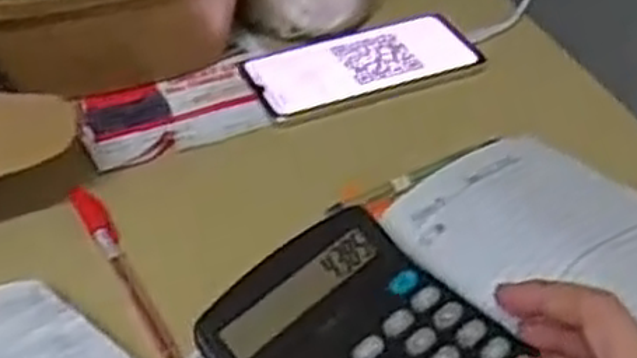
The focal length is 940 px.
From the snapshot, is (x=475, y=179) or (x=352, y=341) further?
(x=475, y=179)

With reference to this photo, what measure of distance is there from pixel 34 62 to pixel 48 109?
0.102 metres

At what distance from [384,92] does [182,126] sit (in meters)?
0.135

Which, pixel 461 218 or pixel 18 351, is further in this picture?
pixel 461 218

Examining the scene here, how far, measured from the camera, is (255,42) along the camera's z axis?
682mm

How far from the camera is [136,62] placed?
0.628 meters

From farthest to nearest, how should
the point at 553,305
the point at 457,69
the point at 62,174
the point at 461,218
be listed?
the point at 457,69 → the point at 62,174 → the point at 461,218 → the point at 553,305

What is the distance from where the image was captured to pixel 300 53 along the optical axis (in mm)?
656

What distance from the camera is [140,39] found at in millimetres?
619

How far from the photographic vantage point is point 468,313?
456 millimetres

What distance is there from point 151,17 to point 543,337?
32.7cm

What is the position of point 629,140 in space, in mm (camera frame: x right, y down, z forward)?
(198, -24, 595)

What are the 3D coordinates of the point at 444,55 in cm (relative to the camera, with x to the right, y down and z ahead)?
(8.7, -8.6, 64.8)

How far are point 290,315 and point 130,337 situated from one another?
0.092 metres

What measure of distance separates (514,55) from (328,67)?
0.428 ft

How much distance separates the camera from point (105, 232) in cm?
52.7

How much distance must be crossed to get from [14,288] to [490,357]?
238 millimetres

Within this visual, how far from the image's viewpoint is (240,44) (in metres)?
0.681

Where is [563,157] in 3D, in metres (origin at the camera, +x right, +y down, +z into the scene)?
(0.146, -0.013, 0.558)

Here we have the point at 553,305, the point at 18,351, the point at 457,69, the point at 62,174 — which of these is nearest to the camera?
the point at 553,305

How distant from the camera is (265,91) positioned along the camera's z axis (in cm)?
62.2

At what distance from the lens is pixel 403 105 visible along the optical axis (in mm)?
623
